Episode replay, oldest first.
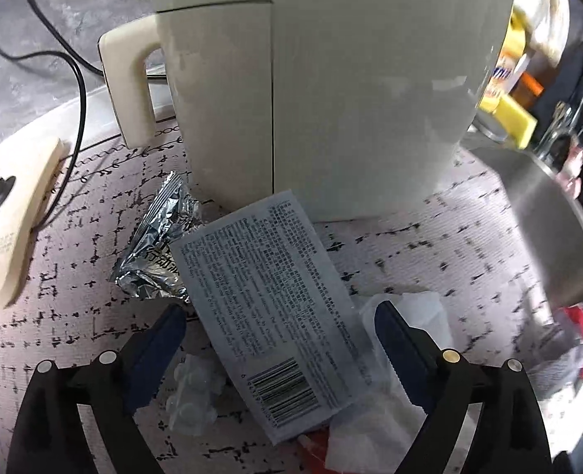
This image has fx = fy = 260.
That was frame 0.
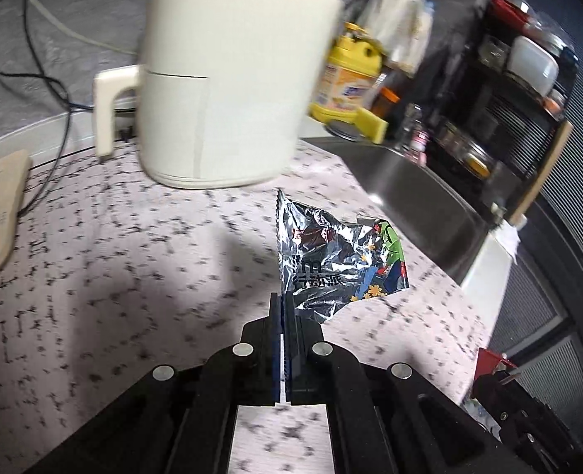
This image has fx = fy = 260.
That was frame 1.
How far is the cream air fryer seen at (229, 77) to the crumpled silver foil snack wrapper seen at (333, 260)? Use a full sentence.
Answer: The vector from the cream air fryer seen at (229, 77) to the crumpled silver foil snack wrapper seen at (333, 260) has a length of 17.6 centimetres.
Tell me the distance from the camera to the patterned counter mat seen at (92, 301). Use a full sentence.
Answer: The depth of the patterned counter mat seen at (92, 301) is 15.8 centimetres.
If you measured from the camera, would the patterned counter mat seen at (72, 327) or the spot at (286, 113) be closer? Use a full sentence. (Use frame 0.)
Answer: The nearer to the camera, of the patterned counter mat seen at (72, 327) and the spot at (286, 113), is the spot at (286, 113).
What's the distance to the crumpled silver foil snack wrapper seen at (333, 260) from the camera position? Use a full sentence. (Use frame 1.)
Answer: The distance between the lens and the crumpled silver foil snack wrapper seen at (333, 260) is 14.0 centimetres.
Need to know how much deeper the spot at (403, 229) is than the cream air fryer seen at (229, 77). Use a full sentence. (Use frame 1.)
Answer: The front-to-back separation from the cream air fryer seen at (229, 77) back to the spot at (403, 229) is 42.5 centimetres.
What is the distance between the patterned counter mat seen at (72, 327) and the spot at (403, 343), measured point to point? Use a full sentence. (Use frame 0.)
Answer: distance from the patterned counter mat seen at (72, 327) to the spot at (403, 343) is roughly 20.0 centimetres
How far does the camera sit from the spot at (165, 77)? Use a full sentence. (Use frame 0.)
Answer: In camera coordinates, the spot at (165, 77) has a depth of 23.0 centimetres.
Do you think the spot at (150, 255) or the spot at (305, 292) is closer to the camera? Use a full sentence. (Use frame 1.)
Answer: Out of the spot at (150, 255) and the spot at (305, 292), closest to the camera is the spot at (305, 292).
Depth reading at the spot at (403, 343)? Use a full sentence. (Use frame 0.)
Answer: Relative to the camera, the spot at (403, 343) sits at a depth of 8.3 centimetres.
